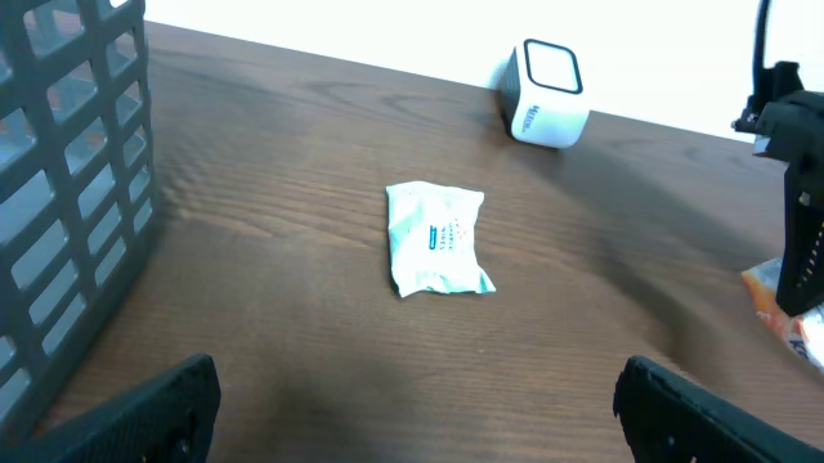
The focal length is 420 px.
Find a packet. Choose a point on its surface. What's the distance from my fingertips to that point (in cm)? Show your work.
Where the fingertips would meet: at (410, 380), depth ≈ 9.5 cm
Packet: at (433, 210), depth ≈ 31.8 cm
Forward = object depth − fingertip depth = 31.8 − 9.5 = 22.3 cm
Right of the fingertips ≈ 1.5 cm
Down from the fingertips ≈ -5.1 cm
Straight-line distance = √(forward² + right² + down²) = √(22.3² + 1.5² + (-5.1)²) = 22.9 cm
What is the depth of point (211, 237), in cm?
29.0
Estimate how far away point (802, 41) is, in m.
0.567
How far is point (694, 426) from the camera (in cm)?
7.1
